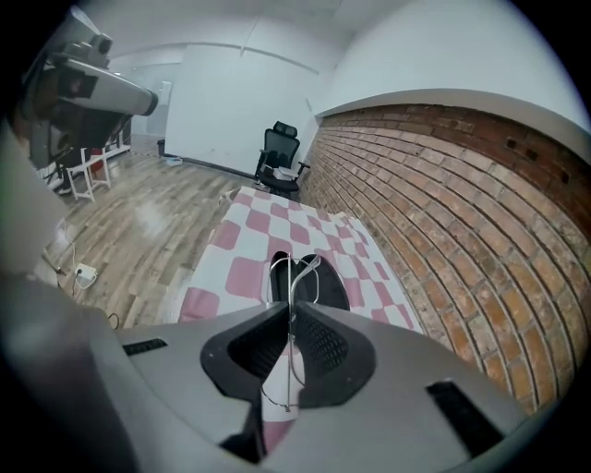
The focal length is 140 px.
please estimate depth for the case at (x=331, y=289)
Its depth is about 25.6 centimeters.
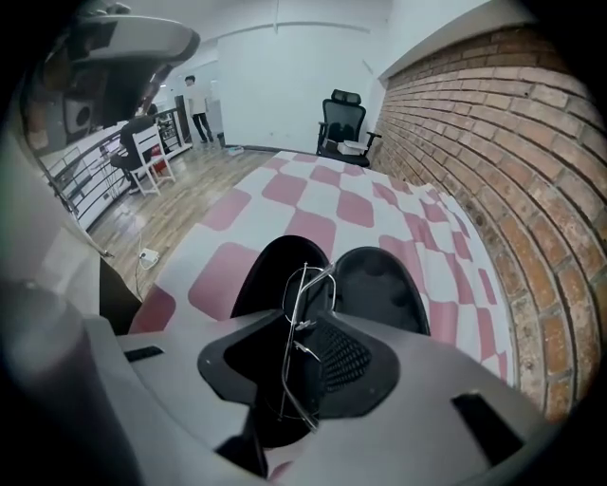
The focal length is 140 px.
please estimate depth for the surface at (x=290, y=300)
Its depth is about 13.2 centimeters.
